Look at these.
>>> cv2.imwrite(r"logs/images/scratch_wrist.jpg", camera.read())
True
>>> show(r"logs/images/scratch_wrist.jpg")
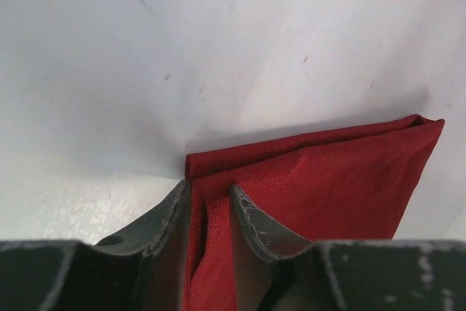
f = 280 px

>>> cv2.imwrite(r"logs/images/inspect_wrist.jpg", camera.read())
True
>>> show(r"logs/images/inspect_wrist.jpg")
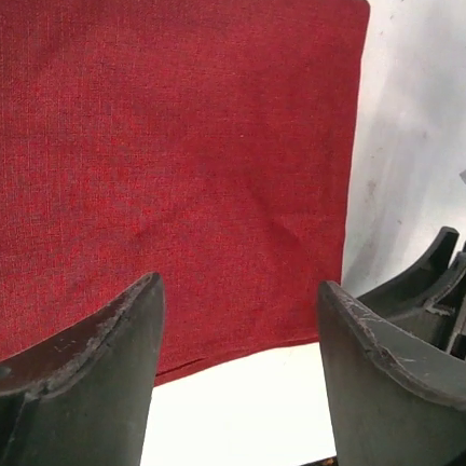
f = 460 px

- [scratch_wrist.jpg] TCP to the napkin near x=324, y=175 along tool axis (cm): 3.6
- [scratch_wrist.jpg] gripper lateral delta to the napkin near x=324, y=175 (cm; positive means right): +8.4
